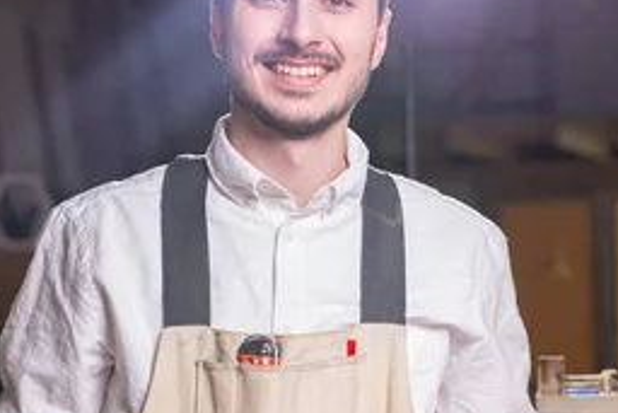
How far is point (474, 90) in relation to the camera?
264 inches

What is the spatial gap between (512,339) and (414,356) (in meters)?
0.11

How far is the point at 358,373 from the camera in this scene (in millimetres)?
1279

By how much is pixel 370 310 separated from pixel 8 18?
5.08 meters

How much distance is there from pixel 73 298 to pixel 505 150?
4.55m

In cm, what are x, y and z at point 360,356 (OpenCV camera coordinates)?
(4, 12, 128)

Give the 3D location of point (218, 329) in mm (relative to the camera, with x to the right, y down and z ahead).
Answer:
(-73, 99, 1281)

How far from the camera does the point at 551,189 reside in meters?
5.76

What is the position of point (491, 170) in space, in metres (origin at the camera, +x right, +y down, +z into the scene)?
(0.65, -0.13, 5.77)

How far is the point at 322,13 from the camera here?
1.32 meters

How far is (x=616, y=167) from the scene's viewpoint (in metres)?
5.79

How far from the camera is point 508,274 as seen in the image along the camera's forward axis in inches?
55.7

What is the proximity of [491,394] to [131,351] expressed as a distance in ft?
1.03

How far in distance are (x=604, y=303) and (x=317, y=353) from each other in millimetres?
4378

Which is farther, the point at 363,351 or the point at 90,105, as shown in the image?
the point at 90,105

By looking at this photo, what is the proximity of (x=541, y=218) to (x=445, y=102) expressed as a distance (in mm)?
1397

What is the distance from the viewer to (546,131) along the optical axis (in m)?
5.51

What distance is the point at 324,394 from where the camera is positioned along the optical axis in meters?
1.27

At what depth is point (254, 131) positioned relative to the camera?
134 cm

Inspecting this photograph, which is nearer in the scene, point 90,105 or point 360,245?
point 360,245
